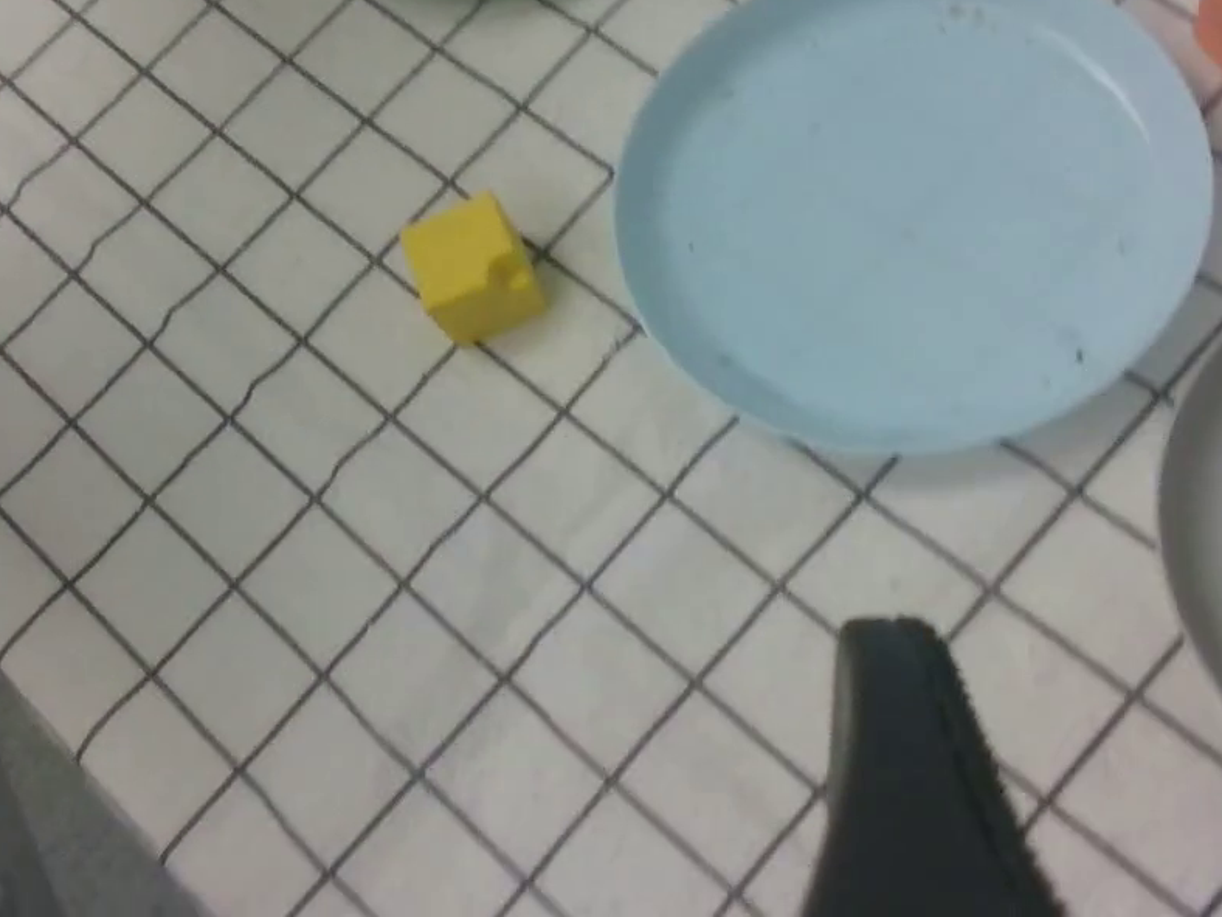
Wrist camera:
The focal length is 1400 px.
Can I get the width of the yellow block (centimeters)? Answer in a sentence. From the image, the width of the yellow block is estimated at 3.8 centimeters.
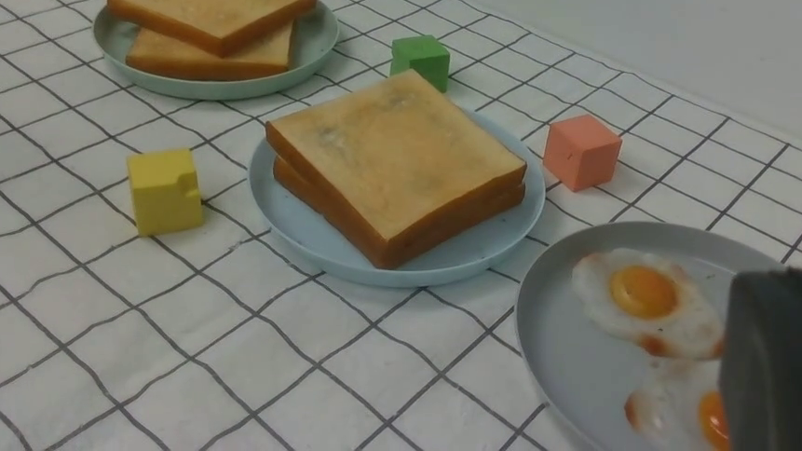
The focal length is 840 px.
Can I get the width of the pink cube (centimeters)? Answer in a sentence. From the image, the width of the pink cube is estimated at 4.9 centimeters.
